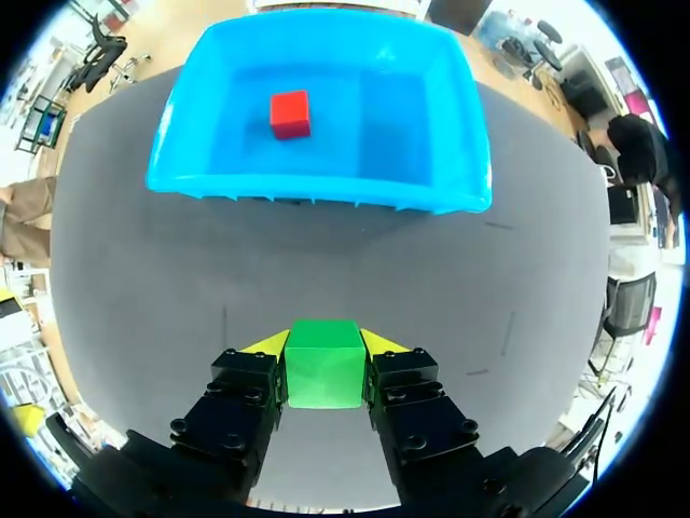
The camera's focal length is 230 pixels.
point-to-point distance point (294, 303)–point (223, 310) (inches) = 2.7
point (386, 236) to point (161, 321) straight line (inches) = 9.7
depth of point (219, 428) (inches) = 1.8
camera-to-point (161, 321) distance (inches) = 7.4
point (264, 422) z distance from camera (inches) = 2.2
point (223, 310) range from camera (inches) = 7.4
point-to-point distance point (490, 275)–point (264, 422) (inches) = 8.8
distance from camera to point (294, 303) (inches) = 7.4
